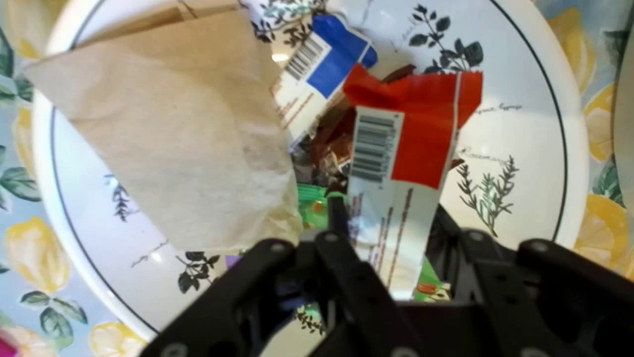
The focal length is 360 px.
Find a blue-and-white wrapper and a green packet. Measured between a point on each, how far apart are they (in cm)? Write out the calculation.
Blue-and-white wrapper: pixel (317, 64), depth: about 22.5 cm
Green packet: pixel (313, 207), depth: about 26.6 cm
Difference across the image: about 9.1 cm
Depth difference = 26.6 - 22.5 = 4.1 cm
Distance = sqrt(difference across the image^2 + depth difference^2) = sqrt(9.1^2 + 4.1^2) = 10.0 cm
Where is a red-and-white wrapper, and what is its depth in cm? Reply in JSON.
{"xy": [396, 143], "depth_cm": 14.1}
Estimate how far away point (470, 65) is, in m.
0.21
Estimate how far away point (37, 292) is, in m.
0.37
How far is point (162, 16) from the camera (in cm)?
20.5
